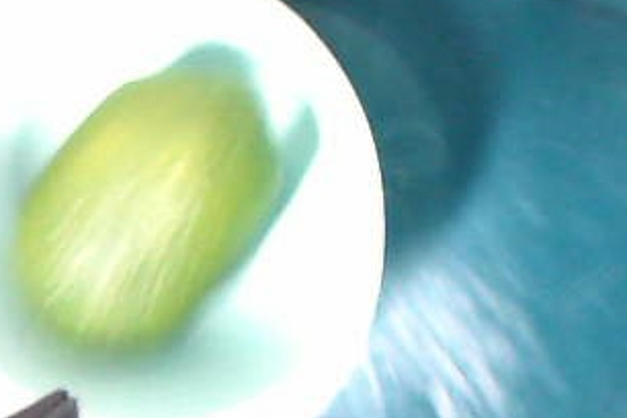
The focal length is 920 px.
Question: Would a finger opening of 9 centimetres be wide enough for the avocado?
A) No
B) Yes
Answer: B) Yes

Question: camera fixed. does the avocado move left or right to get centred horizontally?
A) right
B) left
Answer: A) right

